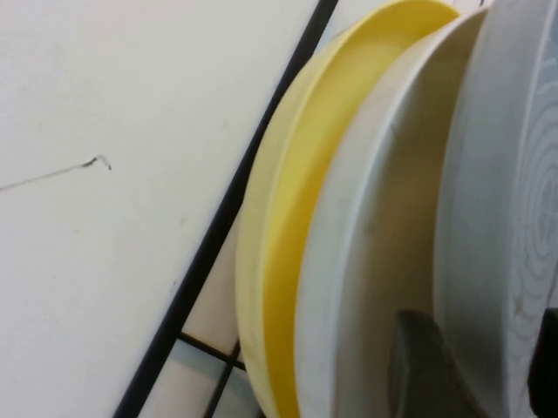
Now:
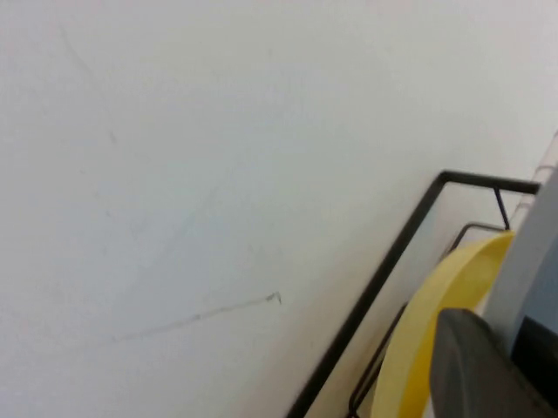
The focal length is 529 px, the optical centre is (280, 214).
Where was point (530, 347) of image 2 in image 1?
on the gripper
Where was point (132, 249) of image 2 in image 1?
out of view
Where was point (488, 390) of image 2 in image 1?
on the gripper
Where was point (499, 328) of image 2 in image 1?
on the gripper
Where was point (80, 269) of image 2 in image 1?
out of view
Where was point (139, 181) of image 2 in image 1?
out of view
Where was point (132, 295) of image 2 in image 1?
out of view
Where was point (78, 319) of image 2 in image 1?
out of view
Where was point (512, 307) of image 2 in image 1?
moved
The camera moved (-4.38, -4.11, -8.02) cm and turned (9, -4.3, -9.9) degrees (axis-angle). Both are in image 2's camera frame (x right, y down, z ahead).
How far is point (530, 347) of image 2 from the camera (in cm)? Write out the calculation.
Same point in image 1: it moves with the camera, so can't triangulate
Depth by eye ≈ 9.8 cm
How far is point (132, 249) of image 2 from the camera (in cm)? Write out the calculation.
Same point in image 1: out of view, so can't triangulate
Depth by eye ≈ 21.7 cm
